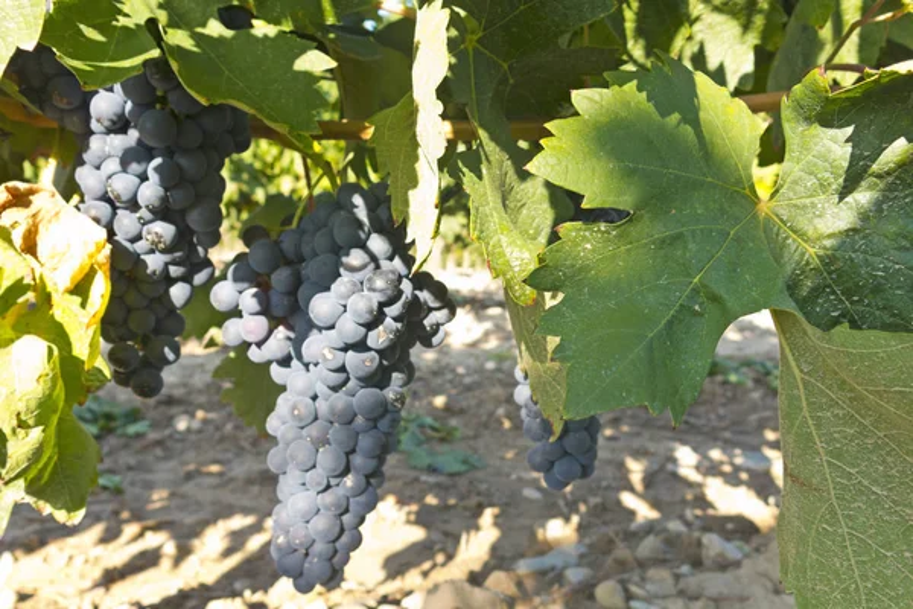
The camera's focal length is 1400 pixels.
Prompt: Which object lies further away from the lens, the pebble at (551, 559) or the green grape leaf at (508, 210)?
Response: The pebble is farther.

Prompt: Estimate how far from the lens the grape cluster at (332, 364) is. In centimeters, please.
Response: About 77.8 centimeters from the camera.

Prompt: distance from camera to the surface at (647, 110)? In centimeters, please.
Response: Around 68.7 centimeters.

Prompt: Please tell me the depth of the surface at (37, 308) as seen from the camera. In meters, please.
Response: 0.729 meters from the camera.

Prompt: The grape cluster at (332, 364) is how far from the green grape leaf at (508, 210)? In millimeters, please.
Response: Close to 139 millimeters.

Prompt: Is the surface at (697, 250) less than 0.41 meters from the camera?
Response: No.

